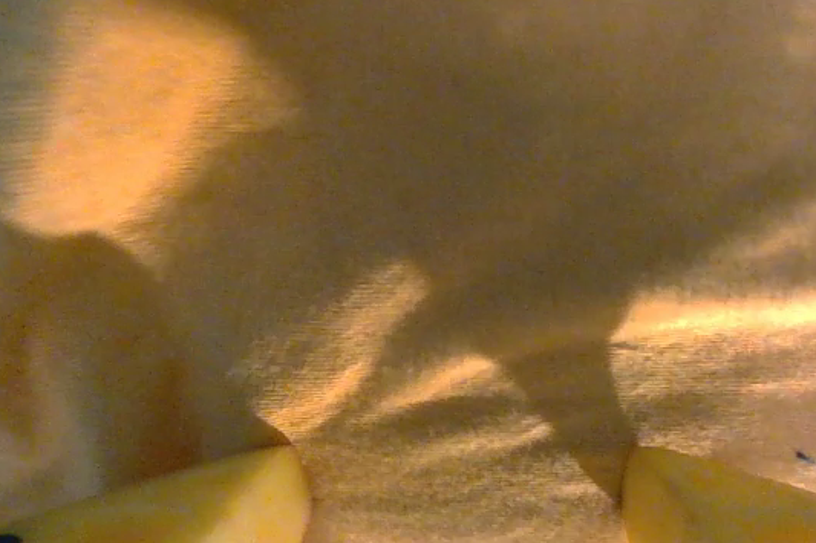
Query: wrist view, how much up or down to line the jaws with the fabric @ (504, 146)? Give it in millimetres.
Result: 51 up
Query: Please tell me the depth of the fabric as seen from the camera. Give it in millimetres.
Result: 76
Query: What is the lateral distance, with direction, from the gripper tips to the fabric? Give it in millimetres.
Result: 6 right
